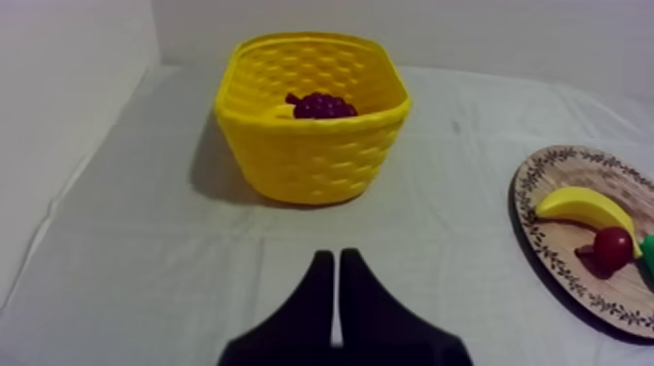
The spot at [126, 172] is zero centimetres above the work surface.
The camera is twenty-nine centimetres above the work surface.
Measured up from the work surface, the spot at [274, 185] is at three centimetres.
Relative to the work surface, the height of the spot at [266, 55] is nine centimetres.
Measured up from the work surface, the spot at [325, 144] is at nine centimetres.
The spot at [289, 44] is ten centimetres above the work surface.
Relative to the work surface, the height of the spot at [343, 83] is four centimetres.
